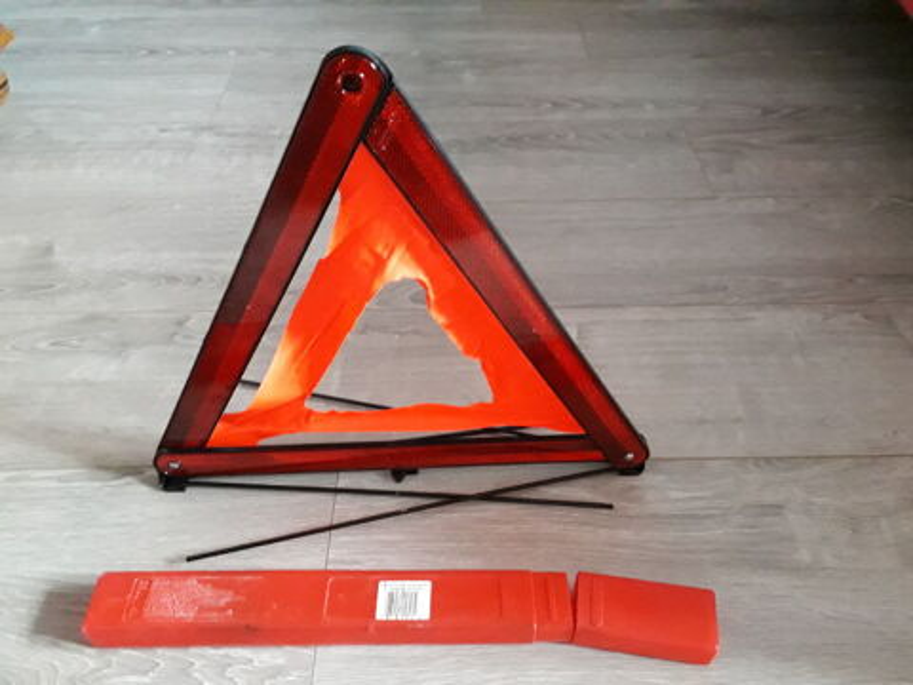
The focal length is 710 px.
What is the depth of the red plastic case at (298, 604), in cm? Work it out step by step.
Opposite edges: (85, 610), (571, 607)
True size ≈ 37.5 cm
Size in the image = √((571 − 85)² + (610 − 607)²) = 486 px
Depth = focal length × true size / size in the image = 710 × 37.5 / 486 = 54.8 cm
